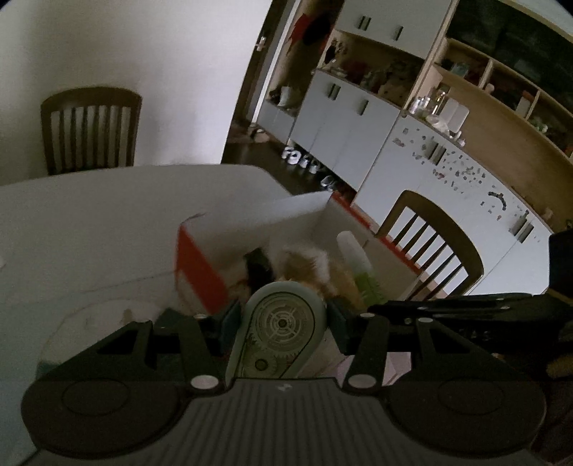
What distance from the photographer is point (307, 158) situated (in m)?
2.52

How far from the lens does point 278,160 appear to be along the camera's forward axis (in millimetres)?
2531

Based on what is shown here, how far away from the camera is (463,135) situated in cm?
159.4

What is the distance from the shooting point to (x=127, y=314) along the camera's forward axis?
274 millimetres

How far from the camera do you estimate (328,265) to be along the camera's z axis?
37.5cm

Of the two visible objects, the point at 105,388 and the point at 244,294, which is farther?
the point at 244,294

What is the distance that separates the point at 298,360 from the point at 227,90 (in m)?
1.29

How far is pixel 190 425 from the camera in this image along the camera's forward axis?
4.3 centimetres

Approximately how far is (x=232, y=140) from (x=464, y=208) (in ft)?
7.09

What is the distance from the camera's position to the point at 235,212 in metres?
0.32

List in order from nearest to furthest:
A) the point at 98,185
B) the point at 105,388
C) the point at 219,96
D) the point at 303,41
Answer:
the point at 105,388 → the point at 98,185 → the point at 219,96 → the point at 303,41

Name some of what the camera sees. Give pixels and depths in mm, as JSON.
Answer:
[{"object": "pale green correction tape dispenser", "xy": [281, 333], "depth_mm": 132}, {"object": "tabletop", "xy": [89, 222], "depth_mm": 346}, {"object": "red cardboard box", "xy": [198, 265], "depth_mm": 262}]

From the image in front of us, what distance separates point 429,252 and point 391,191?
0.54 m

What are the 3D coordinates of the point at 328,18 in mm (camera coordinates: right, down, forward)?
(454, -2282, 2055)

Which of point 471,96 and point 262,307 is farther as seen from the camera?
point 471,96

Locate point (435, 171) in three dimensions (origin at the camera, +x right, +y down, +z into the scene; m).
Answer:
(1.043, -0.461, 1.602)

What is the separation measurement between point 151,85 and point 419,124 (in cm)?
167.7

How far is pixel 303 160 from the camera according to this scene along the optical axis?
2.52 metres
